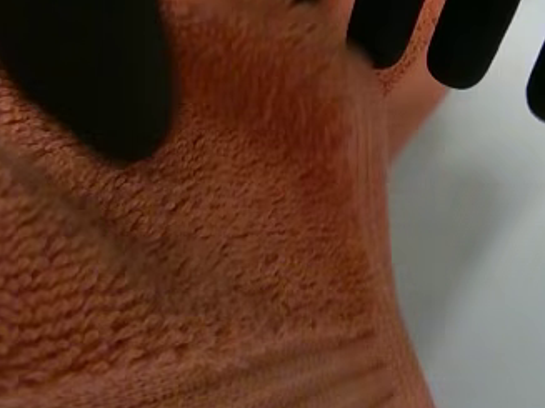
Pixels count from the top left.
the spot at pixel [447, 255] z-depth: 7 inches
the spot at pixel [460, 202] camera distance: 8 inches
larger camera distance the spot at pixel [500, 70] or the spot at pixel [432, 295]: the spot at pixel [500, 70]
